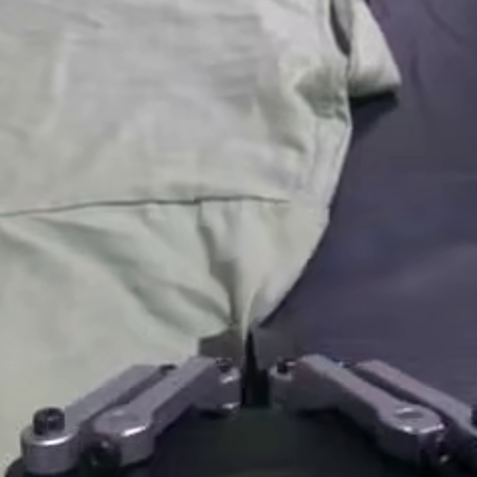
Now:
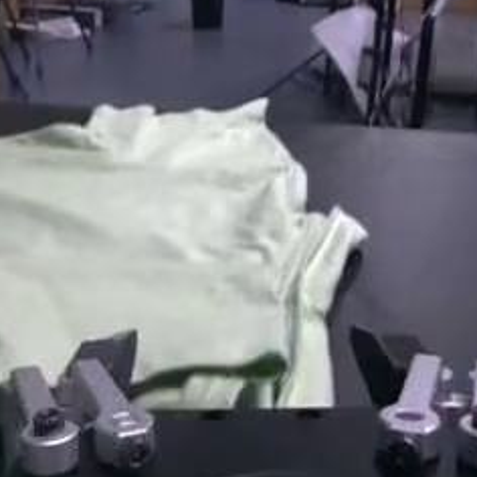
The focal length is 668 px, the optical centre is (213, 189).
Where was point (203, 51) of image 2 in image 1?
out of view
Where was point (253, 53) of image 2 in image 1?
out of view
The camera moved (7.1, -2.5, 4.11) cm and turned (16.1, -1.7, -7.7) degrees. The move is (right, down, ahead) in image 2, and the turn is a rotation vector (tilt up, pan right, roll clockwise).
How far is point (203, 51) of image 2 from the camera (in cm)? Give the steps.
In image 1: out of view, so can't triangulate
Depth by eye ≈ 453.1 cm
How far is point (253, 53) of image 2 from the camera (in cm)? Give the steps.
In image 1: out of view, so can't triangulate
Depth by eye ≈ 447.1 cm
